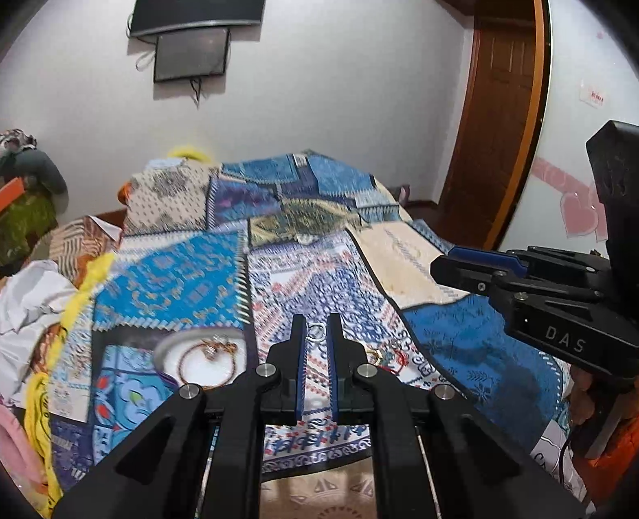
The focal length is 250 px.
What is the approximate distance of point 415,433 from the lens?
2.00 inches

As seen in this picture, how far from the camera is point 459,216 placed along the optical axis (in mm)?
1901

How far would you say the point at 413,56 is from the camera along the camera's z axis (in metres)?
1.293

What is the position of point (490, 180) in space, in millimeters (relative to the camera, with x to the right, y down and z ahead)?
(1291, -597, 1504)

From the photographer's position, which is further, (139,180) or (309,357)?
(139,180)

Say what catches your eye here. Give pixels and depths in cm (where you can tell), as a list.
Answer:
- purple heart-shaped jewelry box (201, 359): 20.6 cm
- wooden door (501, 119): 126.1 cm
- red cord (389, 358)
- small silver ring (316, 331)
- bed (472, 335): 22.5 cm

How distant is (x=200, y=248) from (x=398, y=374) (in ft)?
1.208

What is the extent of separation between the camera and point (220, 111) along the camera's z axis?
1151 millimetres

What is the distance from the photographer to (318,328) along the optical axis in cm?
23.6

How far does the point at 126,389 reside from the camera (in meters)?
0.173

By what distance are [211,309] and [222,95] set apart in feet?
4.364

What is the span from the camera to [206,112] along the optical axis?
1117 mm

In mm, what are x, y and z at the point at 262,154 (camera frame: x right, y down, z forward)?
(-350, -644, 1419)

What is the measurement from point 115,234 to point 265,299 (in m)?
0.821

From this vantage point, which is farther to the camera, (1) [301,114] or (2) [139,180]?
(1) [301,114]

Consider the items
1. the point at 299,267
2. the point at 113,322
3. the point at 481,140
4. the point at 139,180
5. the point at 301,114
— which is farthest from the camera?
the point at 481,140

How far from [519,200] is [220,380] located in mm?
1392

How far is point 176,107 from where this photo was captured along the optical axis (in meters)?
1.021
